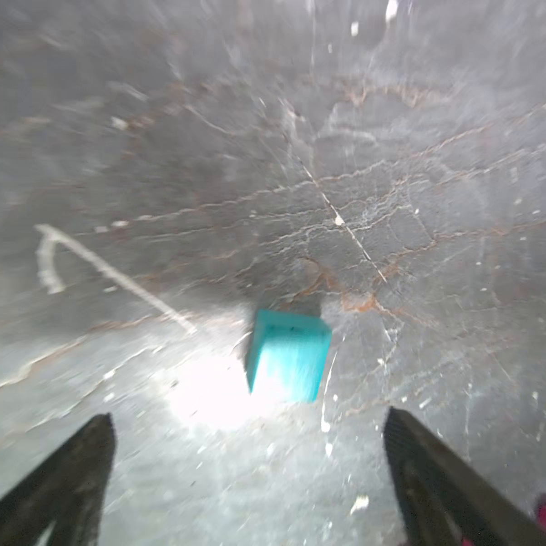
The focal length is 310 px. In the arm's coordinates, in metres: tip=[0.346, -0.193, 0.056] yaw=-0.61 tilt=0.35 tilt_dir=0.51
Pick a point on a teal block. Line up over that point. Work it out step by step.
Teal block: pixel (291, 338)
Where the gripper would land: (234, 365)
Gap right in the image ≈ 0.021 m
Gap up in the image ≈ 0.017 m
Image right, in the arm's axes = (cos(yaw), sin(yaw)) = (cos(-0.61), sin(-0.61)) = (0.820, -0.573)
Image up, in the arm's axes = (-sin(yaw), cos(yaw)) = (0.573, 0.820)
Move = gap right * image right + gap up * image up = 0.021 * (0.820, -0.573) + 0.017 * (0.573, 0.820) = (0.027, 0.002) m
Target = tip + move = (0.346, -0.193) + (0.027, 0.002) = (0.373, -0.191) m
Length of the move = sqrt(0.027^2 + 0.002^2) = 0.027 m
Lined up before the move (within 0.02 m)? 0.027 >= 0.02, so no
